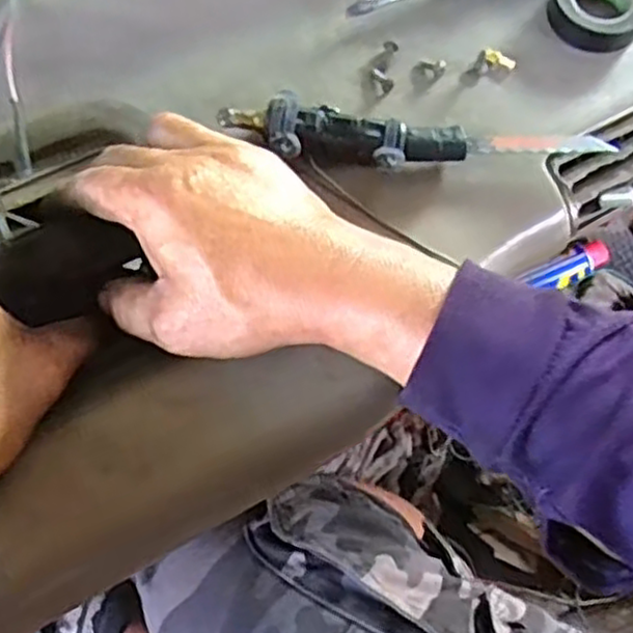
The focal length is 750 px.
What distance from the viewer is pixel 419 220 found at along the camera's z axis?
37.9 cm

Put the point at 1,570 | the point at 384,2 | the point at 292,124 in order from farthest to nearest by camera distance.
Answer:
the point at 384,2
the point at 292,124
the point at 1,570

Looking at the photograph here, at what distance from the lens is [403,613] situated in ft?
1.320

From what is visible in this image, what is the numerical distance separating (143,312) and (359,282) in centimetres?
9.5

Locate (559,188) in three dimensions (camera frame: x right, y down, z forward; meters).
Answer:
(0.129, -0.068, 0.392)

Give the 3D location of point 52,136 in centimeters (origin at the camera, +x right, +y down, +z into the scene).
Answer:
(-13.9, -9.5, 39.4)

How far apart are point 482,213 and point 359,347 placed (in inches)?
4.84

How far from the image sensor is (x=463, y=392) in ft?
0.961

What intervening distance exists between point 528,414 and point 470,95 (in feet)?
0.648

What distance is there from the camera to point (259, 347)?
31.6cm

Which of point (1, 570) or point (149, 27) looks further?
point (149, 27)

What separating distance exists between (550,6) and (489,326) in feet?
0.739

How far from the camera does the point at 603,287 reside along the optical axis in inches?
37.71

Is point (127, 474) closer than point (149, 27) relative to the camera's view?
Yes

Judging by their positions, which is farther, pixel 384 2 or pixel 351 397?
pixel 384 2

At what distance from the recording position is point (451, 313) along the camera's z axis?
295mm

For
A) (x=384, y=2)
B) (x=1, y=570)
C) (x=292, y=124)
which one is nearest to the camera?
(x=1, y=570)

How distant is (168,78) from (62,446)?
0.655 feet

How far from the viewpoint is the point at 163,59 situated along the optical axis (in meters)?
0.399

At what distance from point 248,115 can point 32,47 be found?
0.395 feet

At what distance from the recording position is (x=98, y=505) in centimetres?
33.0

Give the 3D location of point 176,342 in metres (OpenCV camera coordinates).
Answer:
(-0.058, 0.011, 0.315)

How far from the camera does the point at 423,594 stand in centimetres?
42.0
